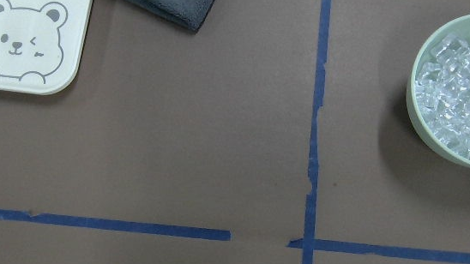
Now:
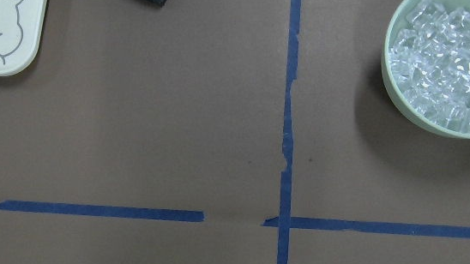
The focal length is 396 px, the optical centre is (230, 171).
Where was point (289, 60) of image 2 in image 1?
[316, 88]
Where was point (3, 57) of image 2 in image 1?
[44, 76]
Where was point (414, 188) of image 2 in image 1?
[435, 215]
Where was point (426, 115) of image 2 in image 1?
[449, 145]
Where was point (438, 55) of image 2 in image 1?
[461, 88]
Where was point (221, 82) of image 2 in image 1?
[250, 107]
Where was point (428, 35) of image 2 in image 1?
[451, 69]
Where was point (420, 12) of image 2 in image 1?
[444, 47]
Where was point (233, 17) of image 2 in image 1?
[264, 45]
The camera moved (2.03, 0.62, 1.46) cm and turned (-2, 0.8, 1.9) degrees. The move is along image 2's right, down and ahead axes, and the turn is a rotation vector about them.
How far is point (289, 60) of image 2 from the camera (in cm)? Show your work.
Same point in image 1: (316, 88)
Lens distortion: small
Without the rotation = (316, 88) rotated by (2, -0.8, -1.9) degrees = (308, 71)
Shift in x = 308 - 289 = 19 px
Pixels from centre = 308 - 230 = 78 px
Depth = (focal length × move right - pixels from centre × move ahead) / shift = (396 × 2.03 - 78 × 1.46) / 19 = (803.88 - 113.88) / 19 = 690 / 19 = 36.3 cm
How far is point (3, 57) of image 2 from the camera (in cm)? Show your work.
Same point in image 1: (44, 76)
Lens distortion: small
Without the rotation = (44, 76) rotated by (2, -0.8, -1.9) degrees = (32, 67)
Shift in x = 32 - 3 = 29 px
Pixels from centre = 32 - 230 = -198 px
Depth = (focal length × move right - pixels from centre × move ahead) / shift = (396 × 2.03 - (-198) × 1.46) / 29 = (803.88 - (-289.08)) / 29 = 1092.96 / 29 = 37.7 cm
